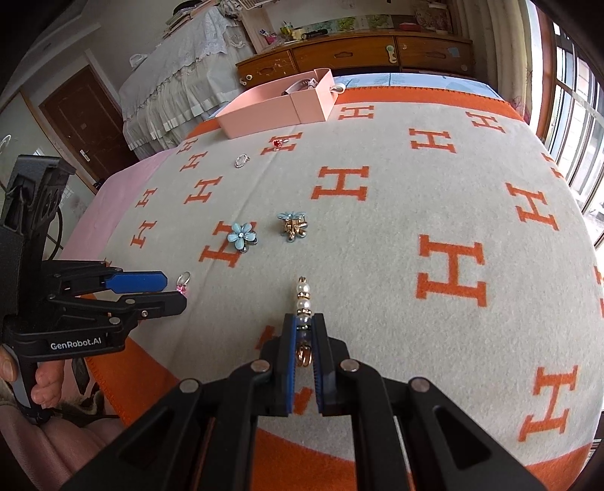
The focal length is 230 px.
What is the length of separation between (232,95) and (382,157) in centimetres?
134.2

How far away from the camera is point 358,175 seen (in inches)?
7.28

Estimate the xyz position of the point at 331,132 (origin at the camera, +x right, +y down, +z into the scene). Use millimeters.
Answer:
(33, -147, 238)

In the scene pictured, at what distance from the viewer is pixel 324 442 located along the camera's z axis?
3.63 inches

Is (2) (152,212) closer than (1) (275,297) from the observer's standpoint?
No

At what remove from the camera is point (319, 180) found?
0.642ft

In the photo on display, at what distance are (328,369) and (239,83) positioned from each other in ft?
5.02

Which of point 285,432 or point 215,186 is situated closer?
point 285,432

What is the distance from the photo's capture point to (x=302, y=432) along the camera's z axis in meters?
0.10

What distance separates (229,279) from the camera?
0.17 meters

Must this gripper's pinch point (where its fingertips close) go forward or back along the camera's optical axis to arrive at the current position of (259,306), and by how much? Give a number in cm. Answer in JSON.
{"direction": "forward", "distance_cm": 1.9}

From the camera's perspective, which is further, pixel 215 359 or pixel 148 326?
pixel 148 326

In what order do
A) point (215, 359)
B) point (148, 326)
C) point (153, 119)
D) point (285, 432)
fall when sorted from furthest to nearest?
1. point (153, 119)
2. point (148, 326)
3. point (215, 359)
4. point (285, 432)

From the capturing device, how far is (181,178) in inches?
12.19

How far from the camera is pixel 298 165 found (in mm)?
218

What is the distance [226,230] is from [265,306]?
89mm

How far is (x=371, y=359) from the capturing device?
109mm

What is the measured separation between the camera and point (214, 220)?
8.41 inches

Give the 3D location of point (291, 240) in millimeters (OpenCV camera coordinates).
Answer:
(-9, -15, 168)

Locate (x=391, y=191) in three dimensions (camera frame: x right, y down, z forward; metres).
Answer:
(0.069, -0.053, 0.164)

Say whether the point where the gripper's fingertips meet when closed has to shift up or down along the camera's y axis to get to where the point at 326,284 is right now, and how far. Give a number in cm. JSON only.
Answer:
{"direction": "up", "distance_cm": 2.2}

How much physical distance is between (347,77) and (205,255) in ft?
1.50

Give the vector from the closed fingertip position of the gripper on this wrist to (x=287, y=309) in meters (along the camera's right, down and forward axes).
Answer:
(-0.011, -0.006, 0.012)

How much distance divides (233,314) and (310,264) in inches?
2.48

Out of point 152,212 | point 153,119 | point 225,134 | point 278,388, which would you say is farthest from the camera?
point 153,119

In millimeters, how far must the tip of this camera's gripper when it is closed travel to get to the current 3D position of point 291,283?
30

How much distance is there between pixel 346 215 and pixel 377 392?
0.13m
